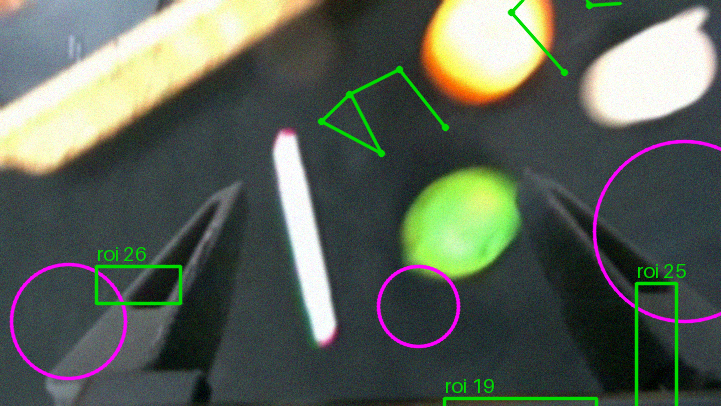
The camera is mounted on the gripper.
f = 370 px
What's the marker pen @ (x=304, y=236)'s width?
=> I'd estimate 22mm.
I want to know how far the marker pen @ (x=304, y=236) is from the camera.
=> It's about 269mm away.
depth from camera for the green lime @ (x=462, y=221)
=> It's roughly 216mm from the lens.
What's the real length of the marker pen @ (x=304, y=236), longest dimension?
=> It measures roughly 165mm.
